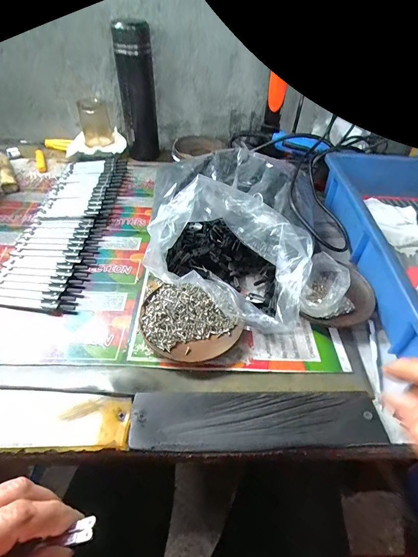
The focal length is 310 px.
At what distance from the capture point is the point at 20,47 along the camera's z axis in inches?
21.20

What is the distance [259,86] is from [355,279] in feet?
1.459

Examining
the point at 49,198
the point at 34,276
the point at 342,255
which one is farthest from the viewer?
the point at 49,198

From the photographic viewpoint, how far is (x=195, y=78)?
0.592m

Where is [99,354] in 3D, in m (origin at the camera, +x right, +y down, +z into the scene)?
(-0.115, 0.080, 0.323)

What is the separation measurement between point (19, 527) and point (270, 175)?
1.482 feet

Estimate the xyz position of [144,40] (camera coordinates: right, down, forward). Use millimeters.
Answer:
(-110, -402, 519)

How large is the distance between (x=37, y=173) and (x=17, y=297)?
303 mm

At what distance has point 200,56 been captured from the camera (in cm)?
57.1

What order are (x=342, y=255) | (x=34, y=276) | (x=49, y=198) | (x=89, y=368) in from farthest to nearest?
(x=49, y=198)
(x=342, y=255)
(x=34, y=276)
(x=89, y=368)

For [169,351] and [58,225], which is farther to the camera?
[58,225]

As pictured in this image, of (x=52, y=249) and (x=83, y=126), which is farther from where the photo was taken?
(x=83, y=126)

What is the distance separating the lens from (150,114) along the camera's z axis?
1.960 ft

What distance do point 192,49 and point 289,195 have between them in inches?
14.25

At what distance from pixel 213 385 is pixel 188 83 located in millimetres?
567

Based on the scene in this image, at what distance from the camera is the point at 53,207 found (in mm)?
487

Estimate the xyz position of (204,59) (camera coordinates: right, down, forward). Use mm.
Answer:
(-9, -409, 574)

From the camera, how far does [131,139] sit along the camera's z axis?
2.013 feet

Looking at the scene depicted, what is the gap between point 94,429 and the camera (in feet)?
0.896

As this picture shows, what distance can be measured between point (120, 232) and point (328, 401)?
0.365 m

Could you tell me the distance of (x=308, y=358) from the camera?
13.19 inches

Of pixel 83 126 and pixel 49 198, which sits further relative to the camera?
pixel 83 126

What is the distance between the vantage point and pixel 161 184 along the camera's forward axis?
0.482 meters
